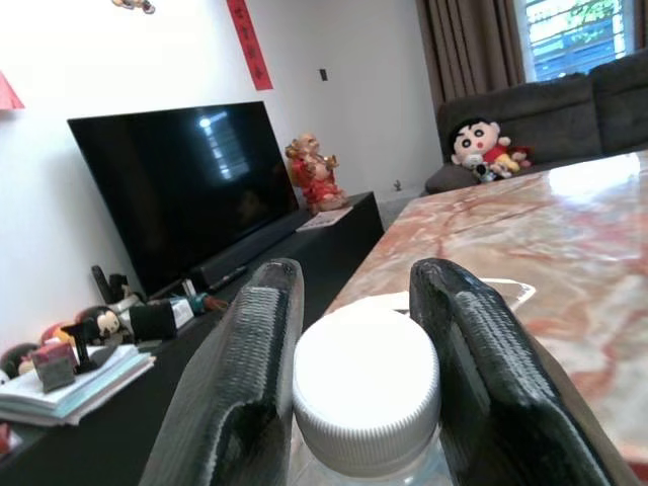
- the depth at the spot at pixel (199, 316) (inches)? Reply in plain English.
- Along the camera's viewing axis, the spot at pixel (199, 316) is 46.4 inches out.
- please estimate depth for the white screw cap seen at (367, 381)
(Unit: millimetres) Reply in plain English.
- Seen from the camera, the white screw cap seen at (367, 381) lies at a depth of 69 millimetres.
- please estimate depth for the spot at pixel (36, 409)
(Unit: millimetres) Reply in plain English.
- The depth of the spot at pixel (36, 409) is 856 millimetres.
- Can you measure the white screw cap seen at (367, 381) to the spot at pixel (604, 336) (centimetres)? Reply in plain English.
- The estimated distance from the spot at pixel (604, 336) to the white screw cap seen at (367, 381) is 38.4 centimetres.
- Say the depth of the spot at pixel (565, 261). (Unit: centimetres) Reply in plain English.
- The depth of the spot at pixel (565, 261) is 51.3 centimetres.
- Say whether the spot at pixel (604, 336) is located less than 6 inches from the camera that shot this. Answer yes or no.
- no
